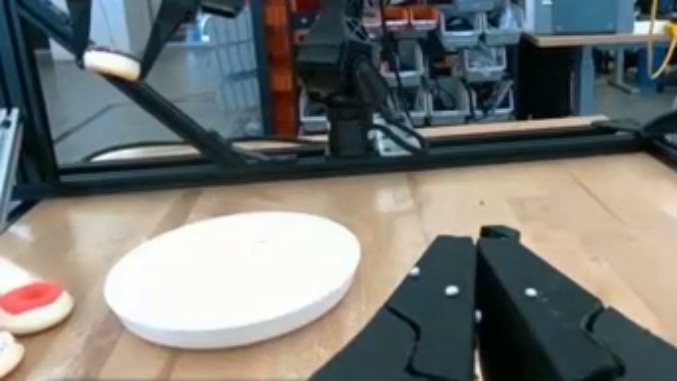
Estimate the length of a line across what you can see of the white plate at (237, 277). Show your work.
True size ≈ 18.7 cm
Opposite edges: (108, 305), (360, 255)
Size in pixels = sqrt((360 - 108)^2 + (305 - 255)^2) = 257 px
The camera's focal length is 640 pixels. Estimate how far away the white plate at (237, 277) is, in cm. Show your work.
Depth = focal length * true size / size in pixels = 640 * 18.7 / 257 = 46.6 cm
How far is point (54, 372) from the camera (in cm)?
41.3
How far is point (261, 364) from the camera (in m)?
0.411
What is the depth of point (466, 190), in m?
0.696
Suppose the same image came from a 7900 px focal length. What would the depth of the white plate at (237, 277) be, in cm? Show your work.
Depth = focal length * true size / size in pixels = 7900 * 18.7 / 257 = 574.8 cm
